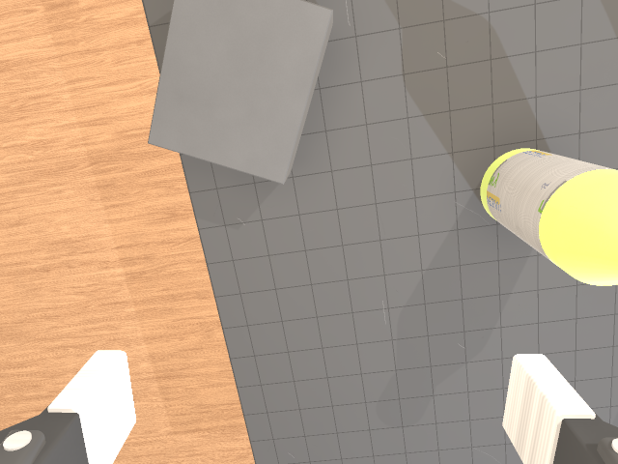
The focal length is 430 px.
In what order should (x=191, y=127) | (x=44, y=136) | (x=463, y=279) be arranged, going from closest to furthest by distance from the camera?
(x=191, y=127), (x=463, y=279), (x=44, y=136)

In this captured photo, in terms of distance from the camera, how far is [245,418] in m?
0.434

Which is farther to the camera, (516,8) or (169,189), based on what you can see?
(169,189)

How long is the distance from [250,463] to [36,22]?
1.514 meters

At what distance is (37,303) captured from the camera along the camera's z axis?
138.9 cm

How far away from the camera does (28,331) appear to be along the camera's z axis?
1422 mm

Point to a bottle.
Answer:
(558, 210)

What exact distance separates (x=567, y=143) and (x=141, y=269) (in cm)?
124.1

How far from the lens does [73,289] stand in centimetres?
136.9

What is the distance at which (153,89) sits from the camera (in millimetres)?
1178

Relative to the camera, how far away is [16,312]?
140.3 centimetres

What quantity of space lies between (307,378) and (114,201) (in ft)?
3.467

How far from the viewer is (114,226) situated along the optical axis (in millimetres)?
1300

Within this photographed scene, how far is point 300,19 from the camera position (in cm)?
27.0

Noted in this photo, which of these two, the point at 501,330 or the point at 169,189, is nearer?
the point at 501,330

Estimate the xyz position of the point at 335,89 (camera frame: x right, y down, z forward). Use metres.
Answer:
(0.021, -0.111, 0.338)

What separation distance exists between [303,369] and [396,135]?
23.1cm

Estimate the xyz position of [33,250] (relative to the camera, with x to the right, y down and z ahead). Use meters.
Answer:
(-0.848, 0.058, 1.336)

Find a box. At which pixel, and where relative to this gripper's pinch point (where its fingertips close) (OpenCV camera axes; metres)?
(239, 81), offset (-0.047, -0.140, 0.166)
